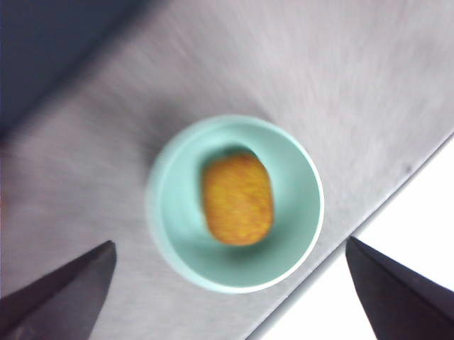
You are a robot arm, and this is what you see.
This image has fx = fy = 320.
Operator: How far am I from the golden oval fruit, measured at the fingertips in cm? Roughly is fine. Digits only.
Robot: 11
